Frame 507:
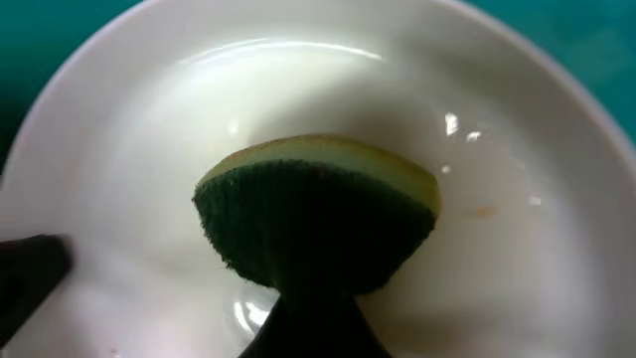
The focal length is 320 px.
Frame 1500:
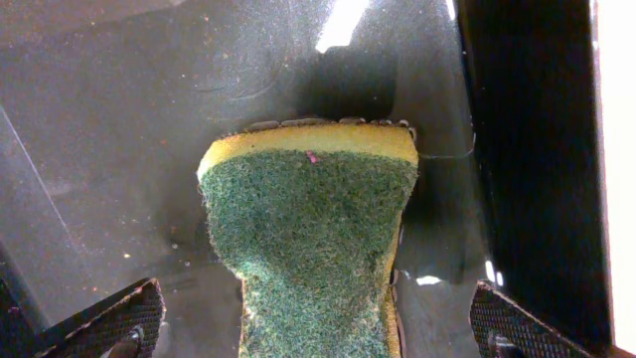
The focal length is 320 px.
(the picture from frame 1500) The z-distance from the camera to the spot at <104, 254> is 0.12 m.
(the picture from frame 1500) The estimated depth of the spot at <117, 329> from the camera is 0.07 m.
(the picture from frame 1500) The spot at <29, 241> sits 0.12 m from the camera.
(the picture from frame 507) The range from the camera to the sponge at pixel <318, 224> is 0.08 m.
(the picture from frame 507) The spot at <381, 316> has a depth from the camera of 0.10 m.
